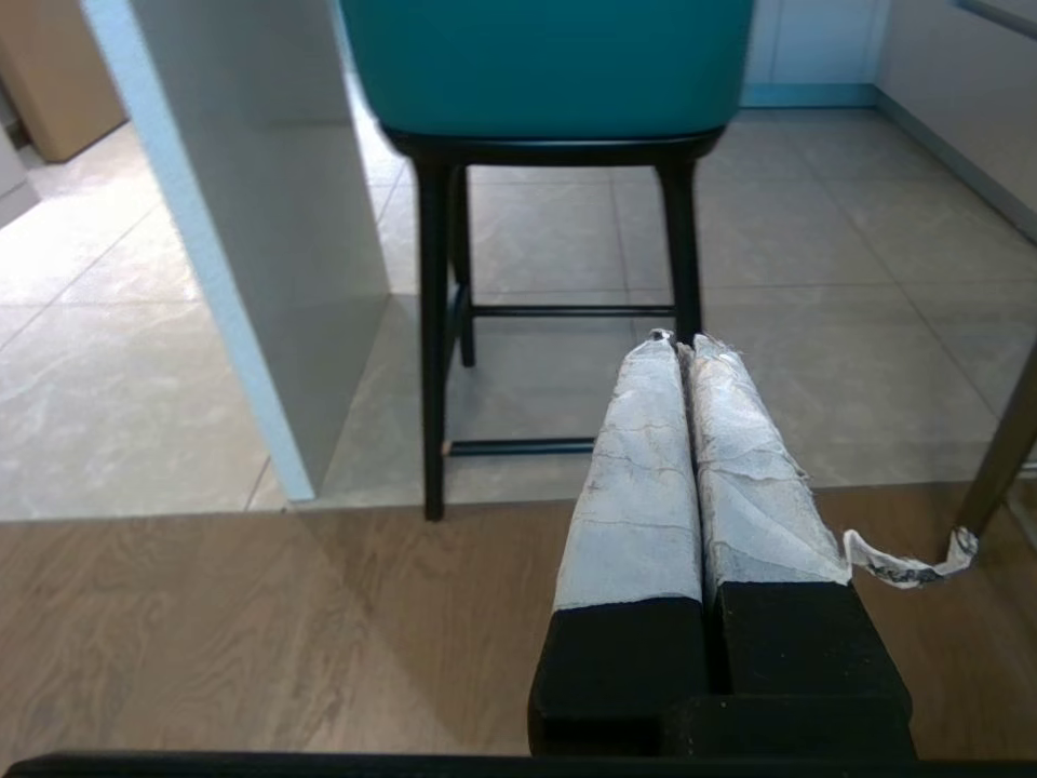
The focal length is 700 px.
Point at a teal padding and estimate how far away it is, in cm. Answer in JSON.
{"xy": [483, 68], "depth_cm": 63.9}
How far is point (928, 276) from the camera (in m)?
1.640
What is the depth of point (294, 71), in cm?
101.5
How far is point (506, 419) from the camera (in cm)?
122.4
